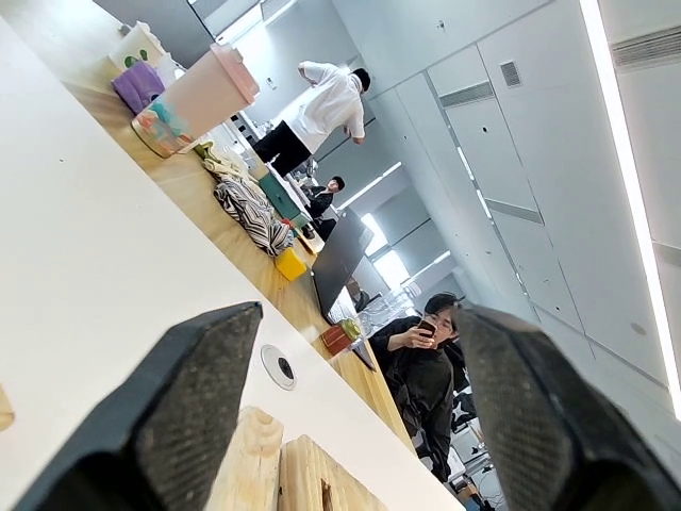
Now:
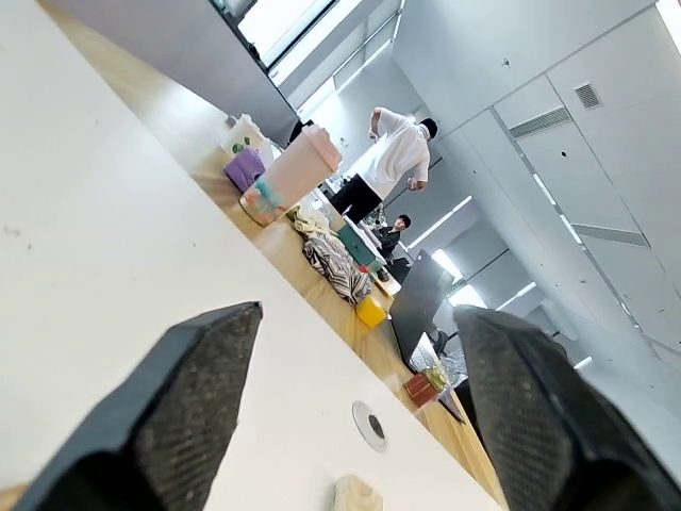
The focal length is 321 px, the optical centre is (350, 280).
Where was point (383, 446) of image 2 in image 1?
[291, 385]
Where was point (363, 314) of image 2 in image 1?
[282, 266]
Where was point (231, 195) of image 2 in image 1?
[120, 115]
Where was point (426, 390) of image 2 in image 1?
[340, 339]
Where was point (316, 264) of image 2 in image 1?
[230, 209]
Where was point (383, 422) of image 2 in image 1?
[295, 365]
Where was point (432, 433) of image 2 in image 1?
[343, 379]
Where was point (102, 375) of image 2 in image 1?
out of view
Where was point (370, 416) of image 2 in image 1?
[280, 359]
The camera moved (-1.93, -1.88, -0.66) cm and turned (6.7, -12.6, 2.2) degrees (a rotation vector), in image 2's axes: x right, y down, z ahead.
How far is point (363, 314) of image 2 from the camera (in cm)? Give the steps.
In image 1: (282, 266)
Lens distortion: small
Without the rotation = (282, 266) rotated by (-6.7, 12.6, -2.2) degrees = (354, 305)
Parallax in x = 354 - 363 = -9 px, too small to triangulate
Depth by eye ~ 67.7 cm
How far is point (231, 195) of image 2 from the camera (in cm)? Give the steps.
In image 1: (120, 115)
Lens distortion: small
Without the rotation = (120, 115) rotated by (-6.7, 12.6, -2.2) degrees = (217, 182)
Parallax in x = 217 - 231 = -14 px
Pixels from centre = 217 - 350 = -133 px
Depth = (focal length * move right - pixels from centre * move ahead) / parallax = (321 * (-1.93) - (-133) * (-0.66)) / (-14) = (-619.53 - 87.78) / (-14) = -707.31 / (-14) = 50.5 cm
